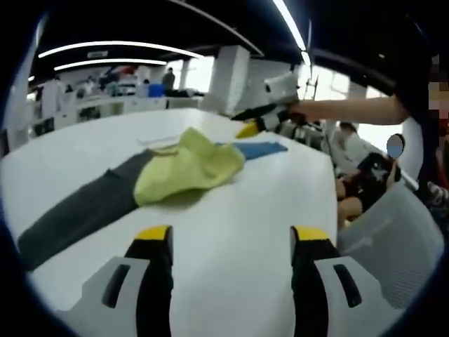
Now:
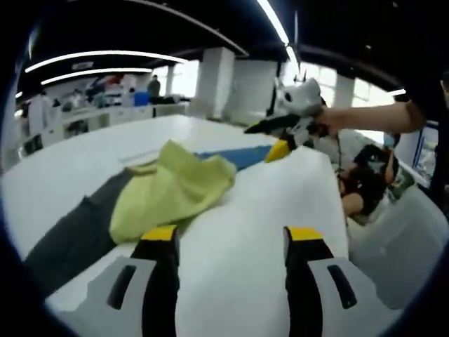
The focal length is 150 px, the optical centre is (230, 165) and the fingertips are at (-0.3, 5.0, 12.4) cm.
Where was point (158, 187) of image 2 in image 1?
[178, 165]
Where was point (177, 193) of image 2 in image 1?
[196, 169]
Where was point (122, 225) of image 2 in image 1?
[145, 192]
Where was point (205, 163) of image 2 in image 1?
[220, 149]
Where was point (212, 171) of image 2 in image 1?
[226, 156]
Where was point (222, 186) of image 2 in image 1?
[232, 169]
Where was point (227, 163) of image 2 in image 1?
[238, 152]
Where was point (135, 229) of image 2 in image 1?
[158, 193]
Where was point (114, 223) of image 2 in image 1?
[137, 190]
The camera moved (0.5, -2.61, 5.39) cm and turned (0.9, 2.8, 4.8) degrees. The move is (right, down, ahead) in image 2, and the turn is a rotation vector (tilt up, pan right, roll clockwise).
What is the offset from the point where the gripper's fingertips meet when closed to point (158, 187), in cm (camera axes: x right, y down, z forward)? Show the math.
Match in image 1: (178, 165)
Lens distortion: too large to triangulate
Estimated depth ≈ 20.9 cm
Right of the camera ≈ -11.1 cm
Down from the camera ≈ 3.5 cm
From the fingertips = (right, down, depth) - fingertips = (-11.1, 3.5, 20.9) - (-0.3, 5.0, 12.4) = (-10.8, -1.5, 8.5) cm
Between the fingers? no
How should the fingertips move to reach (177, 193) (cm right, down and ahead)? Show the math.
Match in image 1: (196, 169)
Lens distortion: too large to triangulate
Estimated depth ≈ 22.1 cm
Right of the camera ≈ -8.2 cm
Down from the camera ≈ 4.4 cm
From the fingertips = (right, down, depth) - fingertips = (-8.2, 4.4, 22.1) - (-0.3, 5.0, 12.4) = (-7.9, -0.6, 9.7) cm
Between the fingers? no
